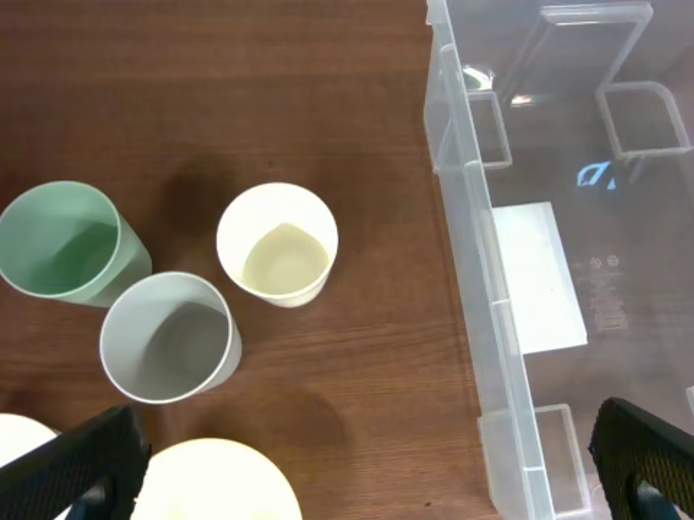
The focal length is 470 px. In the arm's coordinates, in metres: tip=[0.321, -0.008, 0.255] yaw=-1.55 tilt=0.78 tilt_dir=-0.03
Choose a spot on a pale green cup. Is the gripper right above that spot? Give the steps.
Pale green cup: at (70, 253)
Going straight down, the gripper lands at: (354, 421)
Error right in the picture ≈ -0.216 m
Error up in the picture ≈ 0.118 m
Picture right, in the arm's axes = (cos(yaw), sin(yaw)) = (cos(-1.55), sin(-1.55)) = (0.021, -1.000)
Picture up, in the arm's axes = (-sin(yaw), cos(yaw)) = (1.000, 0.021)
Move = error right × picture right + error up × picture up = -0.216 × (0.021, -1.000) + 0.118 × (1.000, 0.021) = (0.113, 0.218) m
Goal = tip + move = (0.321, -0.008) + (0.113, 0.218) = (0.434, 0.210) m
Length of the move = √(0.113² + 0.218²) = 0.246 m
Lined up (within 0.02 m)? 0.246 ≥ 0.02, so no
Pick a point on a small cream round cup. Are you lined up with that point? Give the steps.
Small cream round cup: at (168, 334)
Going straight down, the gripper lands at: (354, 421)
Error right in the picture ≈ -0.138 m
Error up in the picture ≈ 0.060 m
Picture right, in the arm's axes = (cos(yaw), sin(yaw)) = (cos(-1.55), sin(-1.55)) = (0.021, -1.000)
Picture up, in the arm's axes = (-sin(yaw), cos(yaw)) = (1.000, 0.021)
Move = error right × picture right + error up × picture up = -0.138 × (0.021, -1.000) + 0.060 × (1.000, 0.021) = (0.057, 0.139) m
Goal = tip + move = (0.321, -0.008) + (0.057, 0.139) = (0.378, 0.131) m
Length of the move = √(0.057² + 0.139²) = 0.150 m
Lined up (within 0.02 m)? 0.150 ≥ 0.02, so no
